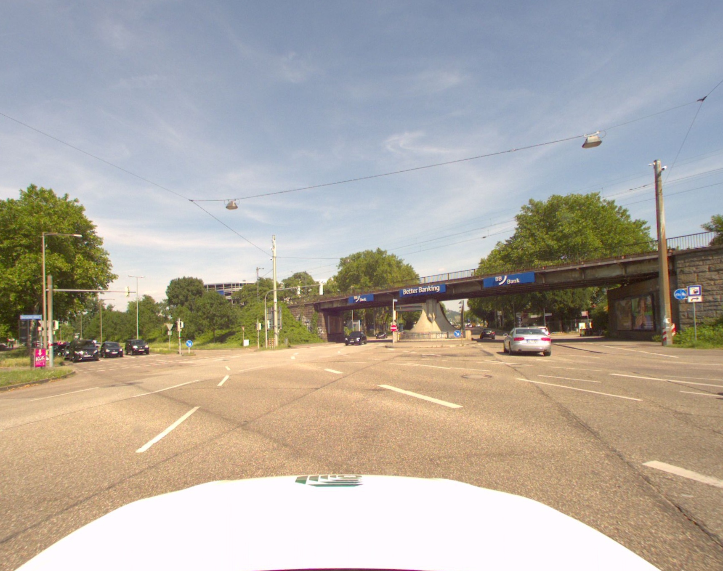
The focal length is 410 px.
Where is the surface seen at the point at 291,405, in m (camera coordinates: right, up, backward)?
(-1.31, -2.17, -7.16)

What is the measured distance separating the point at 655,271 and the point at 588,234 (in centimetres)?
3376

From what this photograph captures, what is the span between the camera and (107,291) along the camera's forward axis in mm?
30312

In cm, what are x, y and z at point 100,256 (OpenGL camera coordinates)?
(-2570, 273, -3807)

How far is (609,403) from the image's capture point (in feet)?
23.3

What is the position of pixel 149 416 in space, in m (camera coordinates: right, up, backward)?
(-3.69, -2.24, -6.57)

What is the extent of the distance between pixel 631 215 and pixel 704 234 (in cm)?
5148

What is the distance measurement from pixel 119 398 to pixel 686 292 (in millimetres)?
29515

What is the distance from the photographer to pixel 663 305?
27545 mm

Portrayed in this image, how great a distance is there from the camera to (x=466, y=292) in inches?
1842

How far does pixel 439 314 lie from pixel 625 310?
1686 centimetres

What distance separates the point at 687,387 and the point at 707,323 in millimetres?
25455

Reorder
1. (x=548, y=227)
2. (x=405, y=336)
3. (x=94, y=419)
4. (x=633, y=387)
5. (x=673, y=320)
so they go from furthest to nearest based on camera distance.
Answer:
(x=548, y=227), (x=405, y=336), (x=673, y=320), (x=633, y=387), (x=94, y=419)

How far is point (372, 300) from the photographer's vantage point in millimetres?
55285

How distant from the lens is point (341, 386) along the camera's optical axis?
9337 mm

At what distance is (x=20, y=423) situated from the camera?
6.54m

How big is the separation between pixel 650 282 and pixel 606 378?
28.0 m

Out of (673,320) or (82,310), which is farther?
(82,310)

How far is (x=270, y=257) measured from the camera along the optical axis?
154ft

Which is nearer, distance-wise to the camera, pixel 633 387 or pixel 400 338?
pixel 633 387

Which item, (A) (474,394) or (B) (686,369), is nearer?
(A) (474,394)

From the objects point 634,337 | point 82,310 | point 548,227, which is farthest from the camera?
point 548,227

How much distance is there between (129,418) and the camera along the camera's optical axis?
6.64 metres
